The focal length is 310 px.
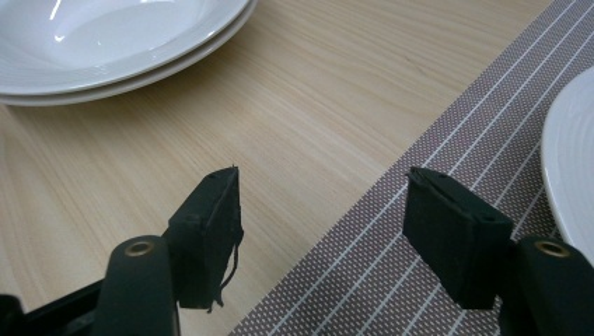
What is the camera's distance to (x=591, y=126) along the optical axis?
0.135 m

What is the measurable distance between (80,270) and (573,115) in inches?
9.34

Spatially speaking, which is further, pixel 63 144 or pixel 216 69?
pixel 216 69

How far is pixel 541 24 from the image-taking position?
0.765ft

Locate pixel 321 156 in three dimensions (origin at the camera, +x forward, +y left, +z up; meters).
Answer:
(0.173, -0.014, 0.007)

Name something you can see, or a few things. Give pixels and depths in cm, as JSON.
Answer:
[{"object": "striped placemat", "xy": [391, 266], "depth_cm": 13.6}]

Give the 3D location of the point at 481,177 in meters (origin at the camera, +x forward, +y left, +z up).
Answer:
(0.160, -0.097, -0.005)

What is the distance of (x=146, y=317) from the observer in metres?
0.048

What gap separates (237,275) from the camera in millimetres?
138

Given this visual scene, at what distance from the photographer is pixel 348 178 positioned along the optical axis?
164 millimetres

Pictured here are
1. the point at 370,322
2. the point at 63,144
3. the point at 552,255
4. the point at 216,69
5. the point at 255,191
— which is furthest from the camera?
the point at 216,69

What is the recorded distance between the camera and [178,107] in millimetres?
201

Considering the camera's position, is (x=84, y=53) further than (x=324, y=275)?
Yes

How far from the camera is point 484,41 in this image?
22.5 cm

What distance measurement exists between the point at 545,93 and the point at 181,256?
23.1cm

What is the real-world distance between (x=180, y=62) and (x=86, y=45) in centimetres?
11.7

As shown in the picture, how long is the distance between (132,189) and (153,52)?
0.078 meters

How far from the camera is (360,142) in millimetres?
177
